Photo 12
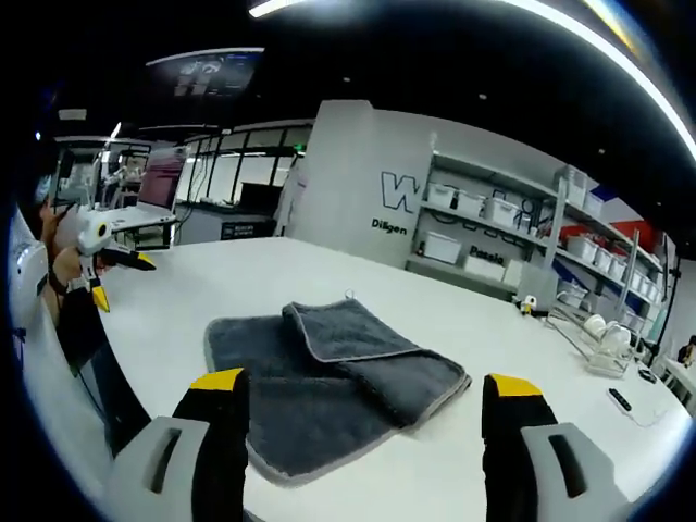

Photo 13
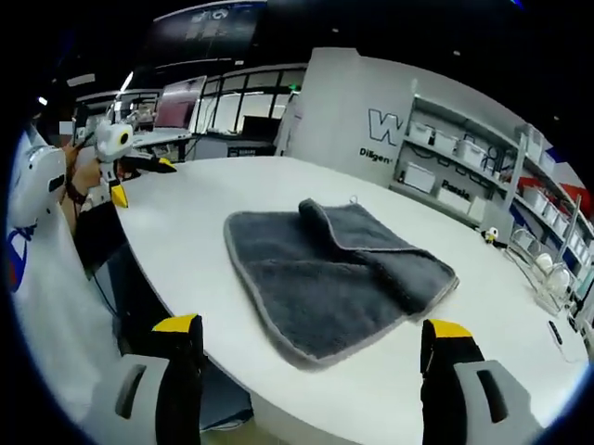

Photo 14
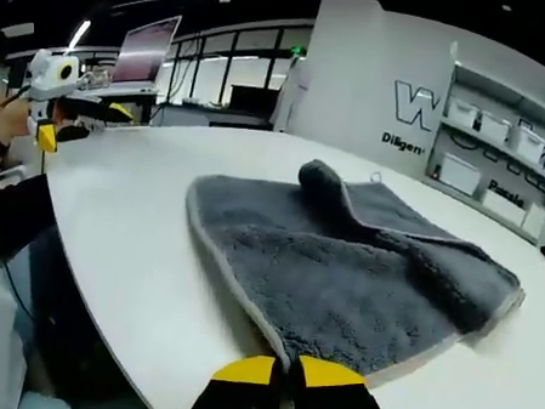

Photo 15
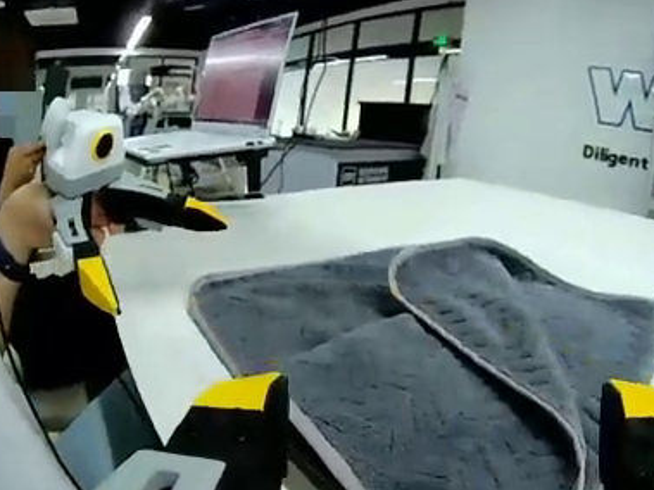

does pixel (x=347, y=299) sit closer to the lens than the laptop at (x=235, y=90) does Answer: yes
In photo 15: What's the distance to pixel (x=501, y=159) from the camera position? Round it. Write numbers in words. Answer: two hundred fifty-eight centimetres
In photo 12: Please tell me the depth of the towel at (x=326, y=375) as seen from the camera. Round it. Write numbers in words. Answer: twenty-nine centimetres
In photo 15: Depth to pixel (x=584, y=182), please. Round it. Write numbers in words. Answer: two hundred seventeen centimetres
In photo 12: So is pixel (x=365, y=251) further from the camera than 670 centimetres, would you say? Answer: no
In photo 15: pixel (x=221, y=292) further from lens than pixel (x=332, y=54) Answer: no
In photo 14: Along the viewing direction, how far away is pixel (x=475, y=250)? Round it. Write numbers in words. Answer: twenty-six centimetres
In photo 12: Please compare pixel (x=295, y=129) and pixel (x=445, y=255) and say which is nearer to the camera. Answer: pixel (x=445, y=255)
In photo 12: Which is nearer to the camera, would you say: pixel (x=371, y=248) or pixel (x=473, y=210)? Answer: pixel (x=473, y=210)
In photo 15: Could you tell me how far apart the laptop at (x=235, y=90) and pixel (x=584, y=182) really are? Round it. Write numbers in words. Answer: two hundred fifty-four centimetres
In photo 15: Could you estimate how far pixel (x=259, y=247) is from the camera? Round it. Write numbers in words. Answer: fifty centimetres
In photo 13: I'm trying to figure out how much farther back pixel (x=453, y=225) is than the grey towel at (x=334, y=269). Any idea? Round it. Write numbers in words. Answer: fifty-four centimetres
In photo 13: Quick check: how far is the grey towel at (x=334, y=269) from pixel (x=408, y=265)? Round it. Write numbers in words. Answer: thirteen centimetres
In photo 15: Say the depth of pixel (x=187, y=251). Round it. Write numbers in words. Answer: forty-eight centimetres
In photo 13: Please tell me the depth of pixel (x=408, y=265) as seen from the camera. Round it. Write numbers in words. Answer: twenty-nine centimetres
